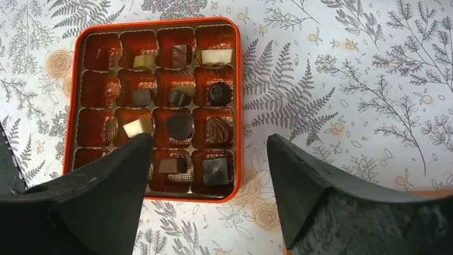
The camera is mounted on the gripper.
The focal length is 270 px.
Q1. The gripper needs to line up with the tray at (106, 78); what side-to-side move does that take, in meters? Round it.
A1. Left 0.13 m.

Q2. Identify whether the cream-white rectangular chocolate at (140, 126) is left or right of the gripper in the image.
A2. Left.

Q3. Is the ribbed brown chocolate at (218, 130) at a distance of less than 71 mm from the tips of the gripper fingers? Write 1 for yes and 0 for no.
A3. 0

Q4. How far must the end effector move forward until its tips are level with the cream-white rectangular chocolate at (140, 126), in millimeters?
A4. Roughly 93 mm.

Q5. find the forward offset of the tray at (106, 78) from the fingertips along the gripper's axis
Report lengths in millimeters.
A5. Roughly 155 mm.

